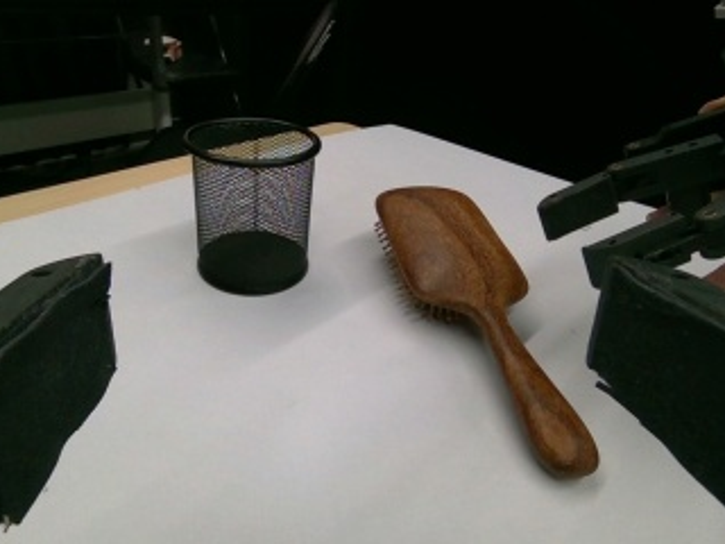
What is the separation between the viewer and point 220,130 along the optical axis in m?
0.34

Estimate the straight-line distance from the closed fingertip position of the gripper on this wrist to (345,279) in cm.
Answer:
25.9

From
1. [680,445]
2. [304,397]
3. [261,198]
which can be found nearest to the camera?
[680,445]

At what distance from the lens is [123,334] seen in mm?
290

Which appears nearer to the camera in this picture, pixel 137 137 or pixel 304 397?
pixel 304 397

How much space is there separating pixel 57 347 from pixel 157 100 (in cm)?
185.0

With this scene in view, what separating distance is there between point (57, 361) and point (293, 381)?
0.21 metres

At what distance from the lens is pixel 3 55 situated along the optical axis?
1521mm

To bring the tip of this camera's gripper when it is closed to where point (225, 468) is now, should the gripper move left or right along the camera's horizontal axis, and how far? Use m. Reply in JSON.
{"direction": "left", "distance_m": 0.064}

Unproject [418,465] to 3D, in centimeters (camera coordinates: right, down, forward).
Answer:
(2.6, 9.4, 24.2)

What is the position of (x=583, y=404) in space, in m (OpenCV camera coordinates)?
(0.125, 0.076, 0.292)

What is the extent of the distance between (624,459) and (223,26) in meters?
2.42

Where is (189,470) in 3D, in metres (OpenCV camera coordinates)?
(-0.081, 0.092, 0.221)

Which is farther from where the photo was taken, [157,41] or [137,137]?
[137,137]

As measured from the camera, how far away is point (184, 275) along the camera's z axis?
351mm

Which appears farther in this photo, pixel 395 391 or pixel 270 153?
pixel 270 153

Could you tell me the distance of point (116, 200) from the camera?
43.5 cm

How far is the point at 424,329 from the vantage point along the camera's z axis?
332 mm

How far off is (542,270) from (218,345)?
0.880 ft

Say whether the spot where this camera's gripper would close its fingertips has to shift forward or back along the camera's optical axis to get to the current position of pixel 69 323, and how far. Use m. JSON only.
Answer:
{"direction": "back", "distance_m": 0.039}

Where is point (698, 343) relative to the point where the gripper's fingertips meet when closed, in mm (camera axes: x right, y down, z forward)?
(48, 8, -37)

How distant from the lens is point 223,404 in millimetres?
257

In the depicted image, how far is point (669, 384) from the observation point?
0.08 metres

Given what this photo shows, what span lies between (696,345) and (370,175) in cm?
49.1

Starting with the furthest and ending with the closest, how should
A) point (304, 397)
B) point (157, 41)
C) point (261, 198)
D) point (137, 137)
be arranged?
point (137, 137) > point (157, 41) > point (261, 198) > point (304, 397)

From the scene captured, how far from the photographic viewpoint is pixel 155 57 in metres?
1.65

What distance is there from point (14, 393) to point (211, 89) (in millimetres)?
2140
